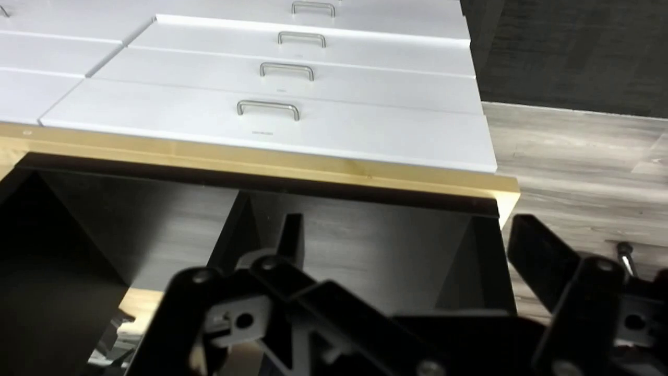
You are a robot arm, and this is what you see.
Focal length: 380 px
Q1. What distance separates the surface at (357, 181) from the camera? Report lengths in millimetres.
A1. 591mm, roughly.

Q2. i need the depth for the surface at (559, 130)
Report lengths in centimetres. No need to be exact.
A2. Approximately 153cm.

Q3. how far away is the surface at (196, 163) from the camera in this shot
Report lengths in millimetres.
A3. About 611mm.

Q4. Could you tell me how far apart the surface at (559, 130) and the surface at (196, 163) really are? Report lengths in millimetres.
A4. Close to 1455mm.

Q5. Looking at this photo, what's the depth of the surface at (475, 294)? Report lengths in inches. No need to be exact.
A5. I'd estimate 20in.

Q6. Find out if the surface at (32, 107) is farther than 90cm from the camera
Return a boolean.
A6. false

